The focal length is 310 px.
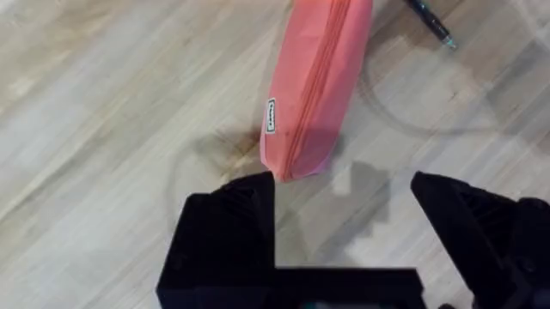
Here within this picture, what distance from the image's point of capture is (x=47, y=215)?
35.7 centimetres

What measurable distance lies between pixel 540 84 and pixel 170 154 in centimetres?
45.1

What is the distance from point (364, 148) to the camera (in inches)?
14.58

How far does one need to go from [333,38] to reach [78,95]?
29.4 cm

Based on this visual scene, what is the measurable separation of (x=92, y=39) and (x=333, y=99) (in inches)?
11.46

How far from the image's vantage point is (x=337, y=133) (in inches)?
12.76

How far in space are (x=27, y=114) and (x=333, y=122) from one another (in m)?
0.35

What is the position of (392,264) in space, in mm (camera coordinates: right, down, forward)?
(141, 126, 367)

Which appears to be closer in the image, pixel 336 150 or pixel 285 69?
pixel 285 69

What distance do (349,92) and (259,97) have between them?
4.26 inches

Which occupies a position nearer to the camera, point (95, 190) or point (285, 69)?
point (285, 69)

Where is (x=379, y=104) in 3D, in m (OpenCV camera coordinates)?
(0.127, -0.064, 0.373)

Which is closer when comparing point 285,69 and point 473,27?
point 285,69

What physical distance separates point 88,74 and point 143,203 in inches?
6.47

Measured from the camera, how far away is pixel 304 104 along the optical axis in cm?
28.1

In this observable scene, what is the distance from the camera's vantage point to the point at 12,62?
1.193 ft

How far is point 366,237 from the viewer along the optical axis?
0.37 m

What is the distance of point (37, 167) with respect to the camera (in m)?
0.36

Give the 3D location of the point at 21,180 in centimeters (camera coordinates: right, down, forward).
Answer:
(-28.7, 2.6, 35.8)

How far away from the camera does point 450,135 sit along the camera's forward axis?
1.227 feet

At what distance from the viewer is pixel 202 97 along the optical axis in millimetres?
367
